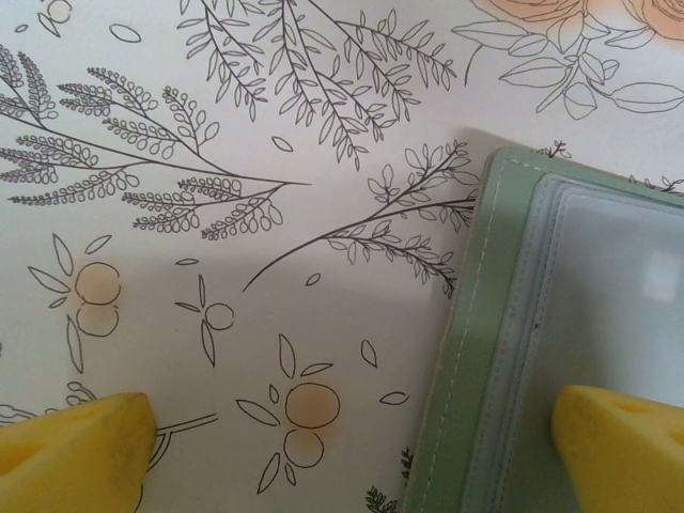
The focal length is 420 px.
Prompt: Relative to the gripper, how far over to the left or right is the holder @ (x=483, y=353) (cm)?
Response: 2.9 centimeters right

